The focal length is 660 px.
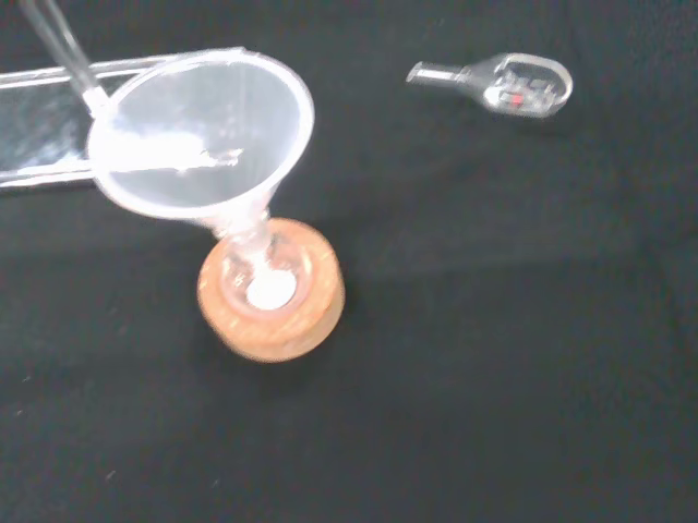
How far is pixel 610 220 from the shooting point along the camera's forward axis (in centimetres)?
39.9

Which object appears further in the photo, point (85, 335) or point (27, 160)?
point (27, 160)

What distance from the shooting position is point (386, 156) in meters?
0.436

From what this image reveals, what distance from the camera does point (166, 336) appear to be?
1.284 feet

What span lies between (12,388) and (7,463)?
0.141 ft

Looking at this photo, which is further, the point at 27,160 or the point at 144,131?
the point at 27,160

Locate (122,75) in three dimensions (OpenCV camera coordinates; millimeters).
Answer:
(-167, -137, 490)

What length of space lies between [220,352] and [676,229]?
0.901ft

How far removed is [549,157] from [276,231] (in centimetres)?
18.2

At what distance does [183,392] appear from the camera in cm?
37.5

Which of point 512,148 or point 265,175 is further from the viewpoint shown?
point 512,148

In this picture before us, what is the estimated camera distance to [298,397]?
14.45 inches

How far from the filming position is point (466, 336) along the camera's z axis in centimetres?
37.4

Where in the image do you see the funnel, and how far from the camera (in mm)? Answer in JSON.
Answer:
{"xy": [202, 136], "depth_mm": 290}

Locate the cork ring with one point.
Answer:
[271, 291]

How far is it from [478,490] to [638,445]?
0.276 feet

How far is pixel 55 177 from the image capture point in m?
0.453

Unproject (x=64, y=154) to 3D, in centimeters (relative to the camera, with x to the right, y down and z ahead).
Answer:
(-19.7, -7.4, 46.1)

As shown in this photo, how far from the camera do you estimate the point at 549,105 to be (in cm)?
43.8
